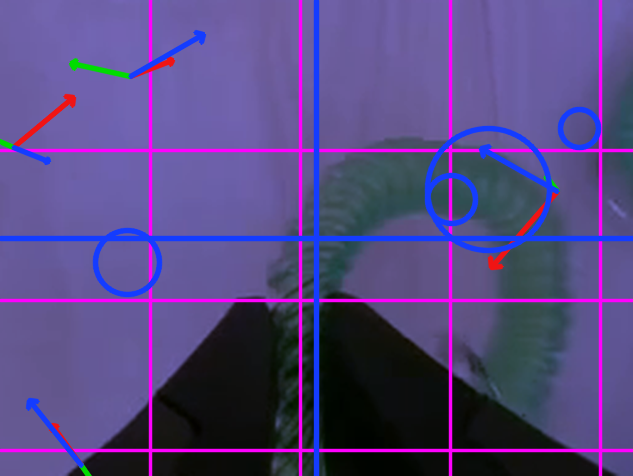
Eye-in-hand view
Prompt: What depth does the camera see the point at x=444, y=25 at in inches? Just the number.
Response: 6.3

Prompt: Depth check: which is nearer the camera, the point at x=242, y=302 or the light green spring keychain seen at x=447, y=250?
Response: point at x=242, y=302

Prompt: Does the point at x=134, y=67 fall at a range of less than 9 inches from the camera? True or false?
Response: True

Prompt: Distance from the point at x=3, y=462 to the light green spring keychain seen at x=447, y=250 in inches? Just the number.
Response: 4.0

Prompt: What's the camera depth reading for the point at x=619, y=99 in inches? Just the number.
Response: 6.3

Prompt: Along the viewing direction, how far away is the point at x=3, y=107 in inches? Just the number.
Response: 6.2

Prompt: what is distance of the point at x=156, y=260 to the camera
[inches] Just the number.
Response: 6.4

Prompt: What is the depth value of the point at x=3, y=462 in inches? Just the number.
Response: 6.5

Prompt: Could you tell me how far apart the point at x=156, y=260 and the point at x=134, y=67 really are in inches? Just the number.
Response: 1.6

